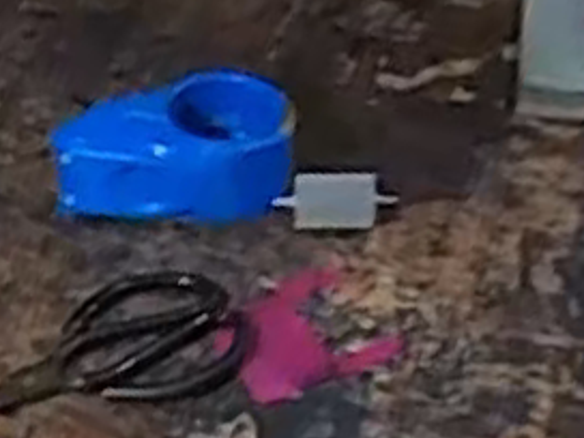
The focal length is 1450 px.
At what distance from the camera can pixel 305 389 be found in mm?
851

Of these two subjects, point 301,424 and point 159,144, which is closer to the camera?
point 301,424

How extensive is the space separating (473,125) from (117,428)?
14.40 inches

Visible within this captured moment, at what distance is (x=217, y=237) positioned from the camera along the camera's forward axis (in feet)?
3.093

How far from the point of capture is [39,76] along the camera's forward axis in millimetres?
1112

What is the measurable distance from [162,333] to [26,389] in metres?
0.089

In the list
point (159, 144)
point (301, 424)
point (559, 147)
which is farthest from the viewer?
point (559, 147)

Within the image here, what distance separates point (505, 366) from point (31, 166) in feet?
1.107

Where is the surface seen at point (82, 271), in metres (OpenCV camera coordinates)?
(-0.133, 0.033, 0.920)

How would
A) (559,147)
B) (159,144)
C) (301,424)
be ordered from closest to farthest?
1. (301,424)
2. (159,144)
3. (559,147)

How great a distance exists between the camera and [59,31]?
3.547ft

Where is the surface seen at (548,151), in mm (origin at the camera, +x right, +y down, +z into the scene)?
(175, -45, 1037)

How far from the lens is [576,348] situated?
35.03 inches

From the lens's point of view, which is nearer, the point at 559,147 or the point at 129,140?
the point at 129,140

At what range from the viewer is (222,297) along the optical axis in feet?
2.955

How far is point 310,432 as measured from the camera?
83.9 centimetres

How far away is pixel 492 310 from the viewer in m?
0.898

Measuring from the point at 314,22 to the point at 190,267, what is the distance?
0.278 m

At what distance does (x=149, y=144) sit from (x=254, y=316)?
133 mm

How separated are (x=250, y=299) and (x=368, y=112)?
0.199 m

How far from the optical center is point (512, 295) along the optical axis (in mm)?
905

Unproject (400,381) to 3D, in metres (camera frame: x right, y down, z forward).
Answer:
(0.063, 0.096, 0.863)
